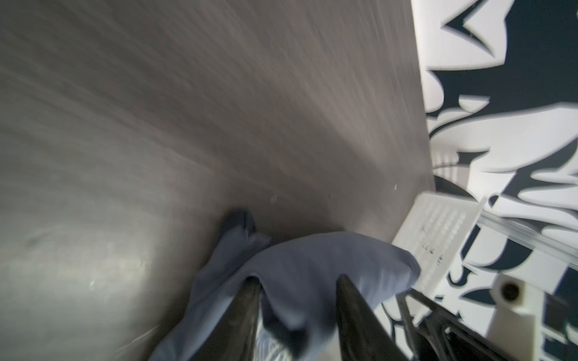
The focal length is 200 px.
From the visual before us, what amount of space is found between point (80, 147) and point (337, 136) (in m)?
0.171

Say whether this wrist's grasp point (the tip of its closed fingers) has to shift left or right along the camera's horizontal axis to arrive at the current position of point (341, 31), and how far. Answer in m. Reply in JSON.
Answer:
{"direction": "right", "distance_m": 0.036}

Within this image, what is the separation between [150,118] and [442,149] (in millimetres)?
531

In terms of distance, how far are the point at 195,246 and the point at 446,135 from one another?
1.538ft

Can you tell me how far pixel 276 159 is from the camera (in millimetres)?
154

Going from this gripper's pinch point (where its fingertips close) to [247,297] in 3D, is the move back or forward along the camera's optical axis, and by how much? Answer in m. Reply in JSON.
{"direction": "back", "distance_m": 0.018}

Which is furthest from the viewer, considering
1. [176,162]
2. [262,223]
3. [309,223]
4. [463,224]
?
[463,224]

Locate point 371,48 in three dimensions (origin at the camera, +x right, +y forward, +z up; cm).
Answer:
(6.8, 18.1, 10.5)

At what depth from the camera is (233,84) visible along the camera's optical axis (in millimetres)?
114

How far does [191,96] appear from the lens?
103mm

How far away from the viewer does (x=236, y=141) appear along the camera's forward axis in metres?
0.128

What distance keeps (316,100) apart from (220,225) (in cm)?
11.4

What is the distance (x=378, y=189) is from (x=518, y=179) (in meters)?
0.332

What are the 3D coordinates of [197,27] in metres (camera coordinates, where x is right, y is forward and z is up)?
(-0.045, 0.094, 0.064)

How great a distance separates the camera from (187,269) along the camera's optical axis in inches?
5.46

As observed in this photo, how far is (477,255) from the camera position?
0.612 metres

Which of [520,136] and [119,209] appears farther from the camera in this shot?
[520,136]

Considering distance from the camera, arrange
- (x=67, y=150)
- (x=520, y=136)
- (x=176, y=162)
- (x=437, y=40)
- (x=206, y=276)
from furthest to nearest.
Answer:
(x=520, y=136), (x=437, y=40), (x=206, y=276), (x=176, y=162), (x=67, y=150)

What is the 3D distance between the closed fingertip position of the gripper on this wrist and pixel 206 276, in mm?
77

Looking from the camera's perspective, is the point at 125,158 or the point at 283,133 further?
the point at 283,133

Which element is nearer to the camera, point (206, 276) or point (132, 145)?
point (132, 145)

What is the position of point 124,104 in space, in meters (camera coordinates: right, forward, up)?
(-0.074, 0.087, 0.028)

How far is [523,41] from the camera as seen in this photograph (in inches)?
8.09

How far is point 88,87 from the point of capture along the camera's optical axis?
0.079 metres

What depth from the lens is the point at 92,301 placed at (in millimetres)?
107

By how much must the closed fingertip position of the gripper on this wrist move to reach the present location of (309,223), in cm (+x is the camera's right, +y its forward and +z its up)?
(1.7, 12.2, 0.2)

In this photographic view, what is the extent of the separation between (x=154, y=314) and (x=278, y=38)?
184 millimetres
